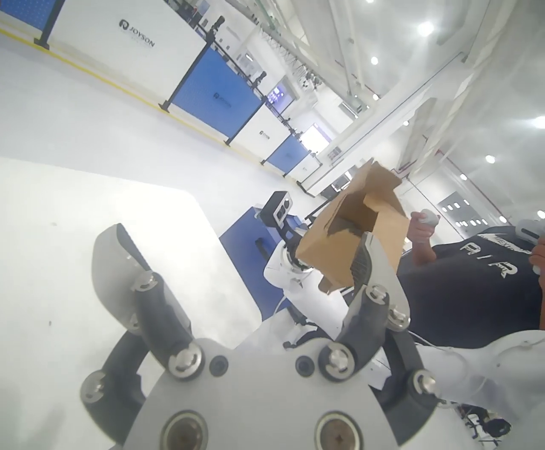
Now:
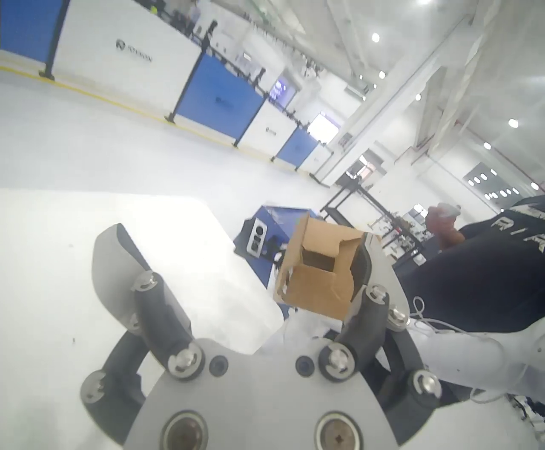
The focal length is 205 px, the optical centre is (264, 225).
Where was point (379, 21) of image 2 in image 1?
[380, 45]
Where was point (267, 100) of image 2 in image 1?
[264, 104]
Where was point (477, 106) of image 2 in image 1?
[459, 139]
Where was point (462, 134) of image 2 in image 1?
[441, 163]
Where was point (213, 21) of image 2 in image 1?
[221, 17]
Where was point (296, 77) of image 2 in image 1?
[294, 86]
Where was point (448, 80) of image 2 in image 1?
[435, 111]
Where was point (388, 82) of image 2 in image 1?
[380, 105]
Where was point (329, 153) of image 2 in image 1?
[318, 164]
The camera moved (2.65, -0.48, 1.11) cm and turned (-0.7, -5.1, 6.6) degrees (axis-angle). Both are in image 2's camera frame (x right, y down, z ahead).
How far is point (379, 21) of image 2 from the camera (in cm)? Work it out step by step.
In image 1: (380, 45)
Lens distortion: too large to triangulate
Estimated depth ~ 421.2 cm
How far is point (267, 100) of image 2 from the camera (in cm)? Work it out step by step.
In image 1: (264, 104)
Lens distortion: small
Without the rotation = (264, 104) rotated by (0.7, 5.1, -6.6) degrees = (268, 100)
Disparity in x = 268 - 267 = 1 px, too small to triangulate
Estimated depth ~ 376.8 cm
